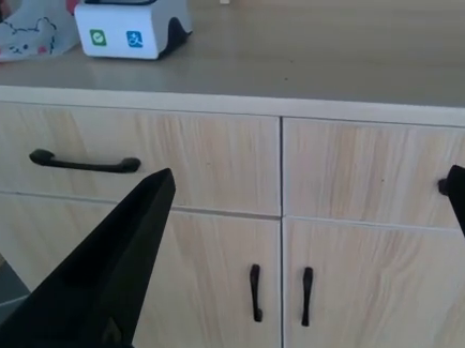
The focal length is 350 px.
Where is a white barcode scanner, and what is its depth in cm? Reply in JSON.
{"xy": [130, 28], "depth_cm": 38.6}
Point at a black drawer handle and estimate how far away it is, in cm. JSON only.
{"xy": [42, 156], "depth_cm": 40.0}
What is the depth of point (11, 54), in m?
0.393
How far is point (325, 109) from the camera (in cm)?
34.3
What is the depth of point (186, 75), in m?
0.383
